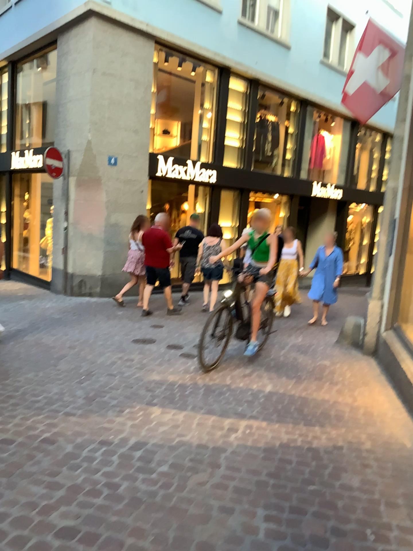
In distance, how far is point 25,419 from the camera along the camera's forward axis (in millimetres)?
3129

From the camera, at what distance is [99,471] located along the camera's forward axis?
2.54m

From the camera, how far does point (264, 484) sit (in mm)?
2545

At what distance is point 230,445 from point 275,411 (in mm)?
816

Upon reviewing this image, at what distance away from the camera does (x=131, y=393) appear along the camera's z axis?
3.82 m

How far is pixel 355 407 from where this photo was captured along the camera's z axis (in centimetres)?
396

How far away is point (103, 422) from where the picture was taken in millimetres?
3211

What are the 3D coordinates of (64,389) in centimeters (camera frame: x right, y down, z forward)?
(-116, 99, 376)

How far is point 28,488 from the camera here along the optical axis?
2.31 m

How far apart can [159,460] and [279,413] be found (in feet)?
4.24

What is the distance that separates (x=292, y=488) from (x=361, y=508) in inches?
14.2

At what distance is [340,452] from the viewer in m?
3.04

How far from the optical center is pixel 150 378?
14.0 feet

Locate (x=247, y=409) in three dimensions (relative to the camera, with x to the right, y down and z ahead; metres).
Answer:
(0.34, 1.13, 3.71)

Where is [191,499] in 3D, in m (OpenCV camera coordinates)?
(-0.07, 1.17, 2.34)
